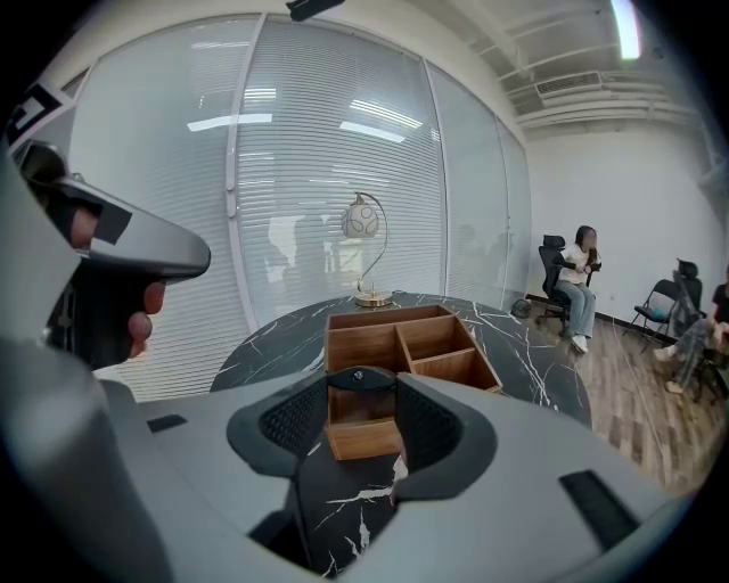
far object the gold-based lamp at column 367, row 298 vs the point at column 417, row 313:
the gold-based lamp at column 367, row 298
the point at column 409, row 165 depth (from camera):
76.7 cm
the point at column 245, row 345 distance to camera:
37.9 cm
